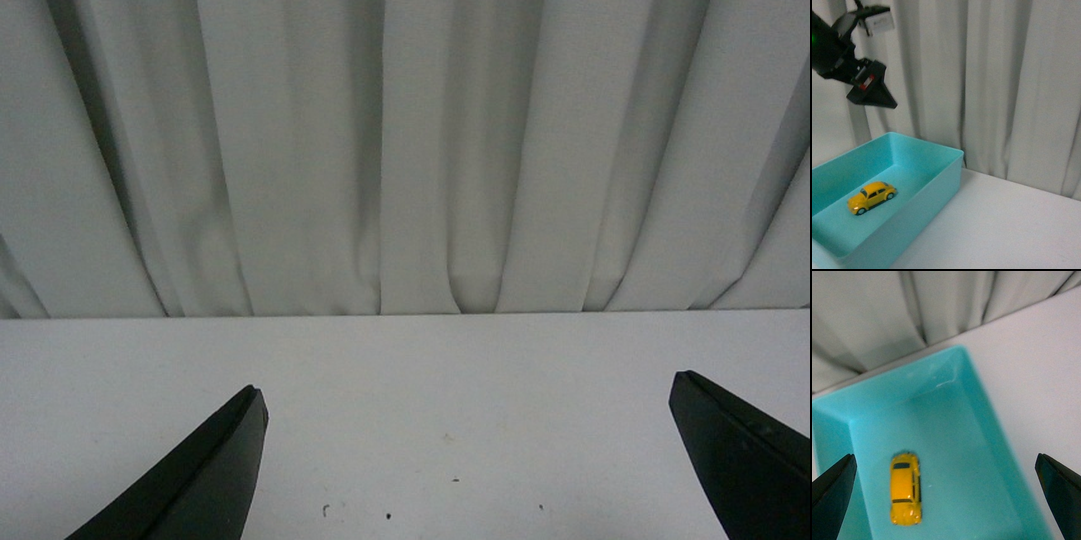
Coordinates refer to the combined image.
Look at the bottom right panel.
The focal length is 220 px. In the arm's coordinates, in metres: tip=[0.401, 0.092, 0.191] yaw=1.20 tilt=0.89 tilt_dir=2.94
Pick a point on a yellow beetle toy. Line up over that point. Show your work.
Yellow beetle toy: at (906, 497)
Where the gripper would land: (958, 480)
Gap right in the image ≈ -0.072 m
Gap up in the image ≈ -0.026 m
Image right, in the arm's axes = (cos(yaw), sin(yaw)) = (cos(1.20), sin(1.20)) = (0.362, 0.932)
Image up, in the arm's axes = (-sin(yaw), cos(yaw)) = (-0.932, 0.362)
Move = gap right · image right + gap up · image up = -0.072 · (0.362, 0.932) + (-0.026) · (-0.932, 0.362) = (-0.002, -0.077) m
Target = tip + move = (0.401, 0.092) + (-0.002, -0.077) = (0.399, 0.015) m
Distance to move = √((-0.002)² + (-0.077)²) = 0.077 m
Lined up before the move (within 0.02 m)? 0.077 ≥ 0.02, so no
